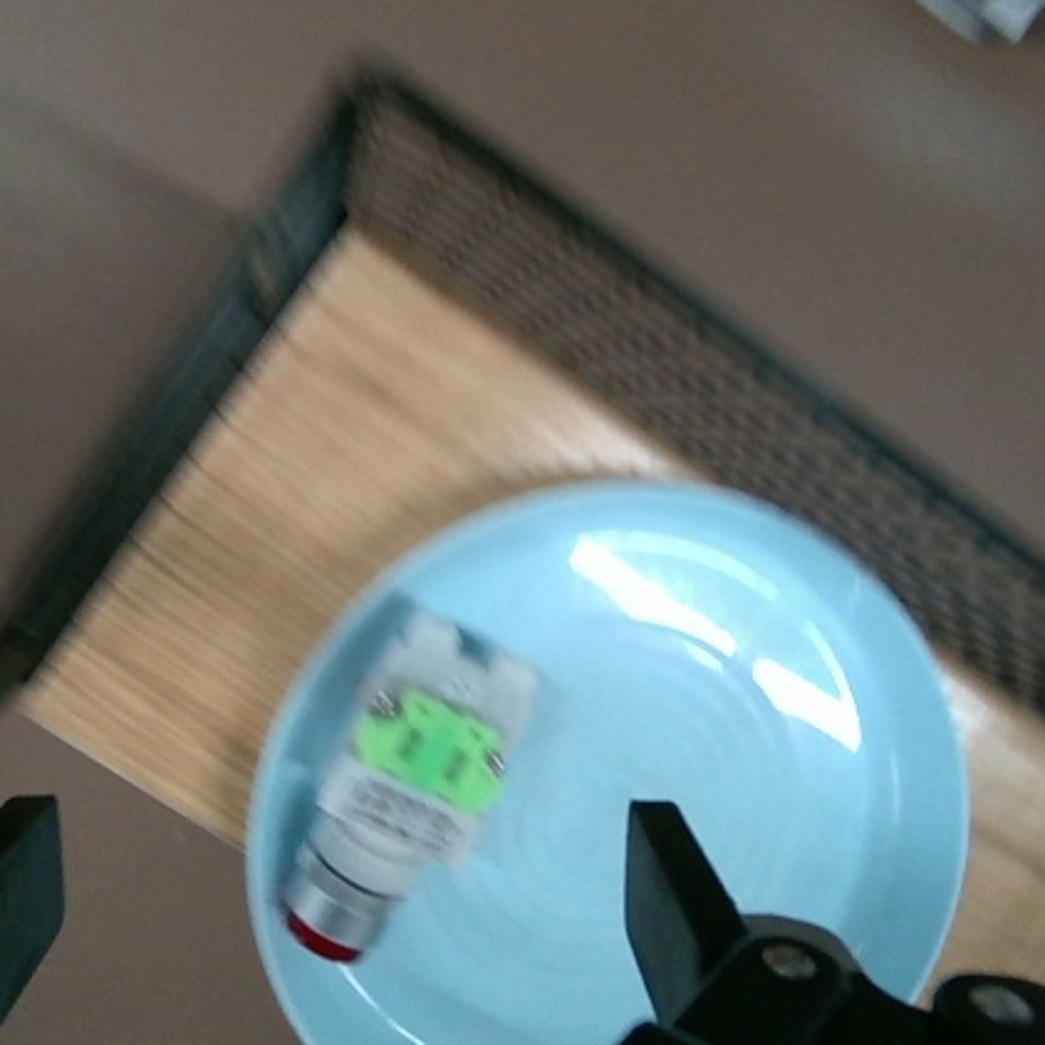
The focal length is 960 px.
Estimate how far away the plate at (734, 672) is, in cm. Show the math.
Physical size ~ 17.6 cm
Edge pixels: (249, 853), (944, 695)
Size in pixels = sqrt((944 - 249)**2 + (853 - 695)**2) = 713 px
Distance from the camera = focal length * physical size / size in pixels = 960 * 17.6 / 713 = 23.7 cm
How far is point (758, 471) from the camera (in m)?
0.212
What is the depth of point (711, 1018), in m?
0.093
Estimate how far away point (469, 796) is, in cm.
23.8
